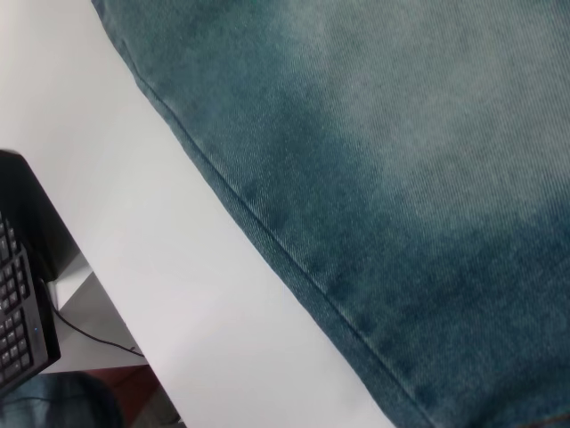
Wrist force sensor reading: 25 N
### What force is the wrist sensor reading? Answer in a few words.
25 N

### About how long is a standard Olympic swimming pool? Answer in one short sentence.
A standard Olympic swimming pool is 50 metres long.

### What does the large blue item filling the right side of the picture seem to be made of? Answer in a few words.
Denim fabric

### distance from camera to pixel [282, 274]?
25.5 centimeters

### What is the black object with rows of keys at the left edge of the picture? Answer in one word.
Keyboard

### Distance of the table at [179, 268] from the lens?
29.8 centimeters

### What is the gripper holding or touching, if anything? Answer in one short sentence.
No gripper is visible in the photo, and nothing can be seen being held.

